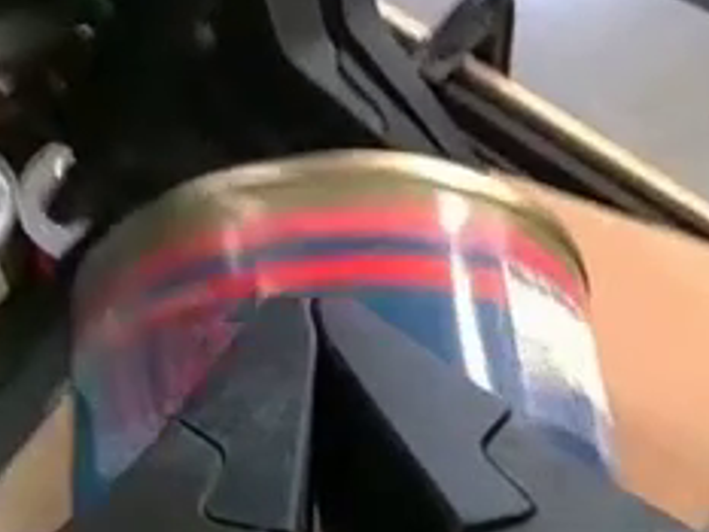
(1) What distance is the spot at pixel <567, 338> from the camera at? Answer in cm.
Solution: 14.0 cm
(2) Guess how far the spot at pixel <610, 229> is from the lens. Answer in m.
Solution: 0.243 m
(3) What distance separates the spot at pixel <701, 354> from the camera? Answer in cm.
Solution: 21.8 cm
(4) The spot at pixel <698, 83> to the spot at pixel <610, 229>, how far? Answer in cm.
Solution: 168.2 cm
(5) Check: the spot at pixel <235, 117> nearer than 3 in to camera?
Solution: no
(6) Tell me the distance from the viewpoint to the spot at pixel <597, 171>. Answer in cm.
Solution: 44.7 cm
